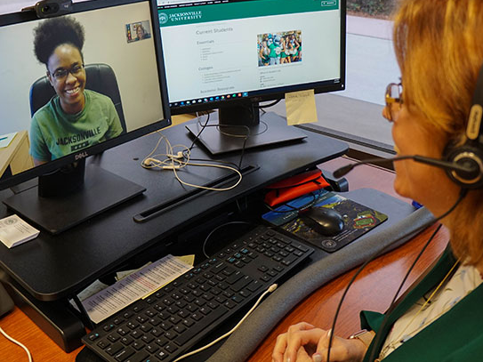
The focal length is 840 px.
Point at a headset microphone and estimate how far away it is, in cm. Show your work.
Location: (441, 164)
Opposite edges: (336, 169), (477, 165)
Apparent size = sqrt((477 - 336)**2 + (169 - 165)**2) = 141 px
True size ~ 11.8 cm
Depth = focal length * true size / apparent size = 840 * 11.8 / 141 = 70.3 cm
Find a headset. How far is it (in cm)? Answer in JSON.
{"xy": [477, 139], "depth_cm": 70.0}
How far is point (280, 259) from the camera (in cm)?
104.0
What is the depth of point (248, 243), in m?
1.07
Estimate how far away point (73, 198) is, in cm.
106.6
